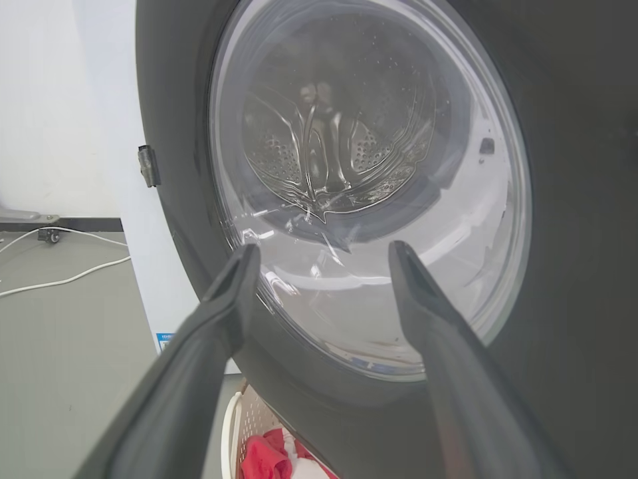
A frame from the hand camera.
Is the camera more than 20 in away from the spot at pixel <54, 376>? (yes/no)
Yes
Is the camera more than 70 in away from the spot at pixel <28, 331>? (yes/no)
No
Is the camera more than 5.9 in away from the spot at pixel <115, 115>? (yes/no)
Yes
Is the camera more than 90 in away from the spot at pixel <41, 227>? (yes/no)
No
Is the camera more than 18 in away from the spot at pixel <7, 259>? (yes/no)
Yes
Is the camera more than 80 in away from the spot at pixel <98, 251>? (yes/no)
No
